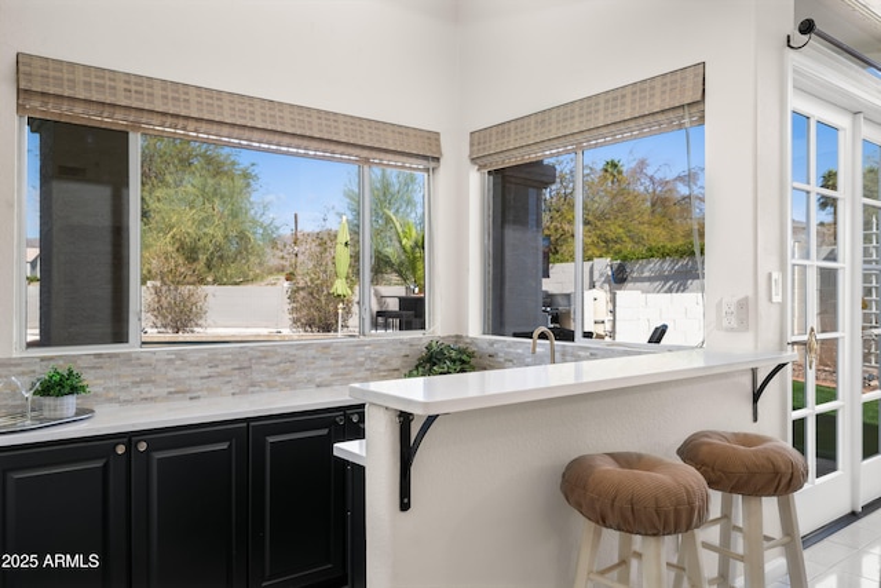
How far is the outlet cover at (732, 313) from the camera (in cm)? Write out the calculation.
Endpoints: (734, 296), (734, 331)
True span ≈ 14.8 cm
Span in pixels = 331 − 296 = 35 px
Focal length ≈ 610 px
Depth = focal length × true span ÷ span in pixels = 610 × 14.8 ÷ 35 = 257.9 cm
